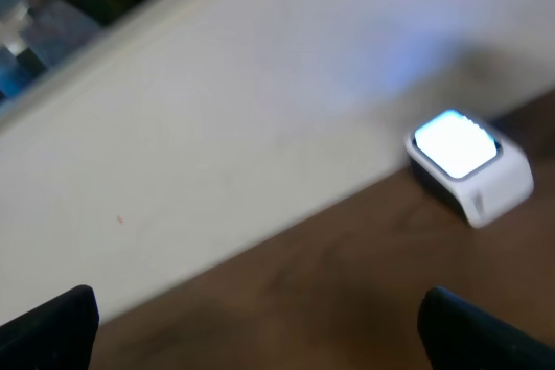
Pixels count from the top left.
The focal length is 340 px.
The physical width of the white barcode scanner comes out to 3.9 inches.
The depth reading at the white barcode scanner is 15.4 inches.
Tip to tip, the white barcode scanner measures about 5.6 inches.
